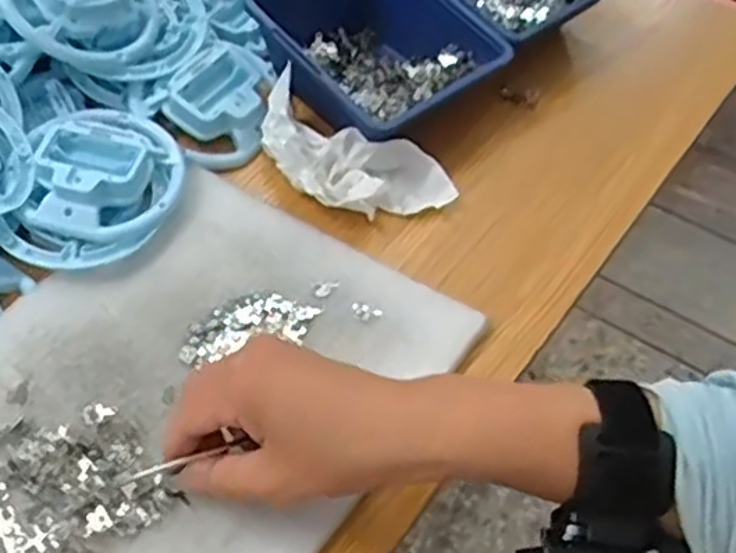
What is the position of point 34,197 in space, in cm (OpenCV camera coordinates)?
(-19.5, -4.6, 45.4)

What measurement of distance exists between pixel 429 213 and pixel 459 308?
0.076 meters

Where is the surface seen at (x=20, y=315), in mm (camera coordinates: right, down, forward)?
(-189, 21, 417)

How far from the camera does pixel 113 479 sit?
369 millimetres

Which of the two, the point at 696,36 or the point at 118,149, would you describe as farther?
the point at 696,36

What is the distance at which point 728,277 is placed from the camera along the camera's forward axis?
138.4cm

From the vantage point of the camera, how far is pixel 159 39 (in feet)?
1.731

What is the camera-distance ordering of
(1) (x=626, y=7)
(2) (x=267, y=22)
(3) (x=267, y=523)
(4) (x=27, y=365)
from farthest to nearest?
1. (1) (x=626, y=7)
2. (2) (x=267, y=22)
3. (4) (x=27, y=365)
4. (3) (x=267, y=523)

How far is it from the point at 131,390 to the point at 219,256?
3.94 inches

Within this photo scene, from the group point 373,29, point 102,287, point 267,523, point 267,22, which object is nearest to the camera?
point 267,523

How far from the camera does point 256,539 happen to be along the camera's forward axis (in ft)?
1.162

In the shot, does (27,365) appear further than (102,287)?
No

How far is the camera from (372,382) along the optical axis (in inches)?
13.65

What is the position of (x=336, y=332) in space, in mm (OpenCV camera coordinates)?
(-19, 31, 439)

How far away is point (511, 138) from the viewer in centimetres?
56.4

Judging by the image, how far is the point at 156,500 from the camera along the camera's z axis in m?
0.363

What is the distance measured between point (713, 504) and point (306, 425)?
6.37 inches

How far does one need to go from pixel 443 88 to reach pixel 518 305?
149 millimetres

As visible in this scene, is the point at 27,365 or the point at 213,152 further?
the point at 213,152

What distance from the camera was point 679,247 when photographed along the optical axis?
1.407m

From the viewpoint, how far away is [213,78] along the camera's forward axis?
0.530m

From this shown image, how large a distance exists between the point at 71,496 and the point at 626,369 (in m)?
1.093

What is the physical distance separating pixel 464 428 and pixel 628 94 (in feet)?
1.268
